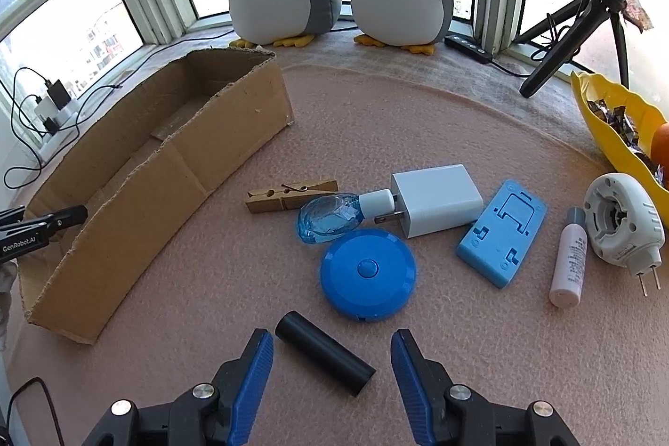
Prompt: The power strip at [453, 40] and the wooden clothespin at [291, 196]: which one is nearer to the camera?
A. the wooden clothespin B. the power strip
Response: A. the wooden clothespin

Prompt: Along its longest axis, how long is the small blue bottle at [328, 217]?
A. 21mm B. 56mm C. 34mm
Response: B. 56mm

